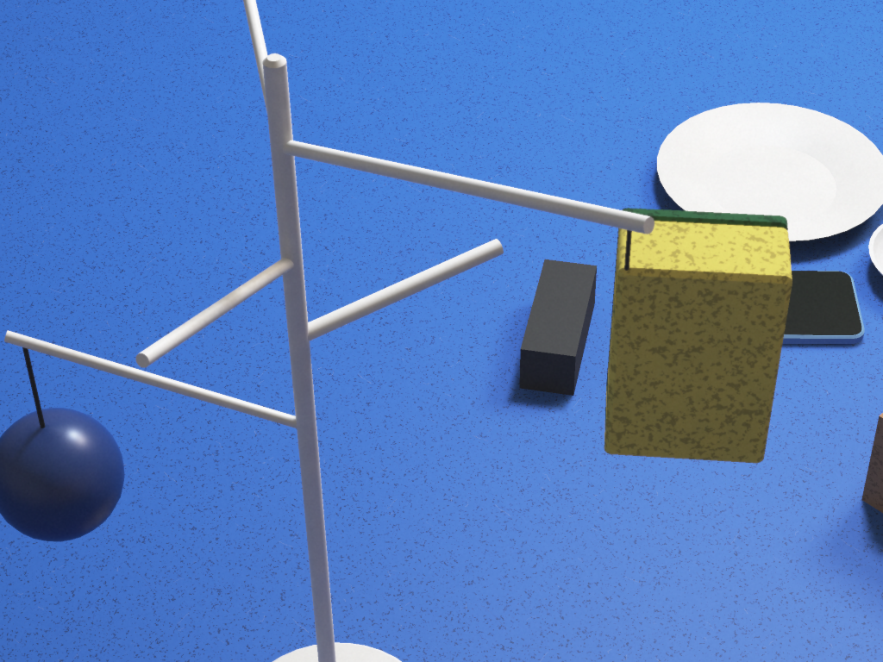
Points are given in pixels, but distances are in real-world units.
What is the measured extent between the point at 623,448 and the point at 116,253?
73.3 centimetres

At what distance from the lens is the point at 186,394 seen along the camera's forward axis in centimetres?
85.2

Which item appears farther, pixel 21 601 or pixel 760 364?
pixel 21 601

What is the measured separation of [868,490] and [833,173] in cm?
34.5

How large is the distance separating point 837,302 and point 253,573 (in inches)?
18.32

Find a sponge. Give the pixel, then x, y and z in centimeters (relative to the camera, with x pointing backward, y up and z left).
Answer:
[697, 335], at (-65.6, -0.2, -9.3)

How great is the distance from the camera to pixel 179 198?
1.402 meters

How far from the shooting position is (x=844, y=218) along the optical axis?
4.433 ft

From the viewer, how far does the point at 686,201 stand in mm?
1366

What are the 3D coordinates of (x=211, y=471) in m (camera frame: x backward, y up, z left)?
(-1.183, -0.092, 0.150)

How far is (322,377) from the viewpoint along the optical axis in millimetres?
1249

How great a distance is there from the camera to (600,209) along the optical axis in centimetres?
63.3

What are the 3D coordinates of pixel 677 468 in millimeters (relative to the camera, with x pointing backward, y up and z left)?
(-1180, -90, -154)

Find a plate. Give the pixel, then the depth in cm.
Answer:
(774, 167), 141.5 cm

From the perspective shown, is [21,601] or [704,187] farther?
[704,187]

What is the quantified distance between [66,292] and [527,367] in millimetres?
349

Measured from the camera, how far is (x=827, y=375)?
124.4 cm

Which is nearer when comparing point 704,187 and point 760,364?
point 760,364

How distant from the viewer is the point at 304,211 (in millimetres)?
1388
